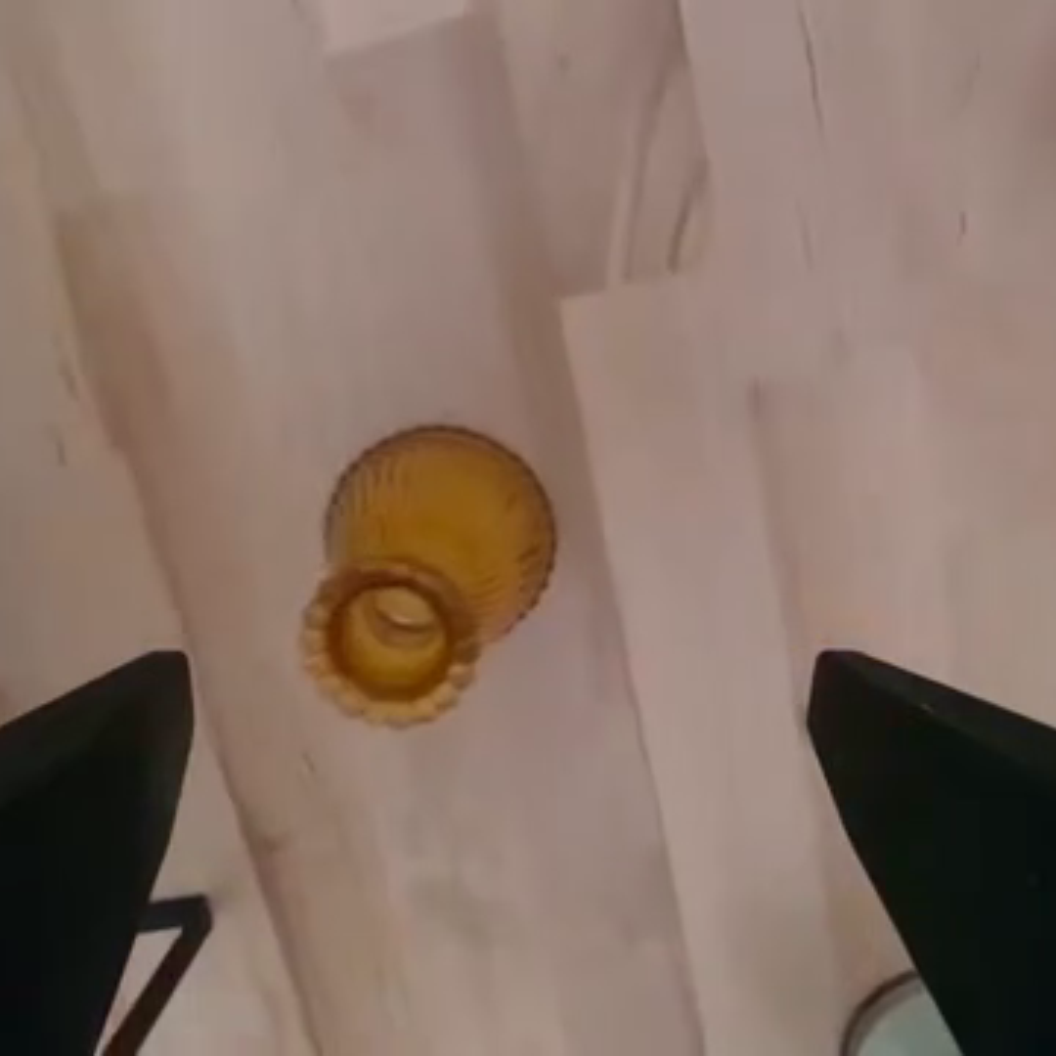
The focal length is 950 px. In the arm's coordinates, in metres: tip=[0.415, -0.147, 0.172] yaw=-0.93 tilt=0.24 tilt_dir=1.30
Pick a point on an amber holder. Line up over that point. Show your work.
Amber holder: pixel (418, 573)
Spot straight below the gripper: (550, 507)
Error right in the image: about -0.025 m
Error up in the image: about -0.004 m
Image right, in the arm's axes = (cos(yaw), sin(yaw)) = (cos(-0.93), sin(-0.93)) = (0.598, -0.802)
Image up, in the arm's axes = (-sin(yaw), cos(yaw)) = (0.802, 0.598)
Move = error right * image right + error up * image up = -0.025 * (0.598, -0.802) + (-0.004) * (0.802, 0.598) = (-0.018, 0.018) m
New position = tip + move = (0.415, -0.147) + (-0.018, 0.018) = (0.397, -0.129) m
Distance to move = sqrt((-0.018)^2 + 0.018^2) = 0.025 m
Lined up already (within 0.02 m)? 0.025 >= 0.02, so no
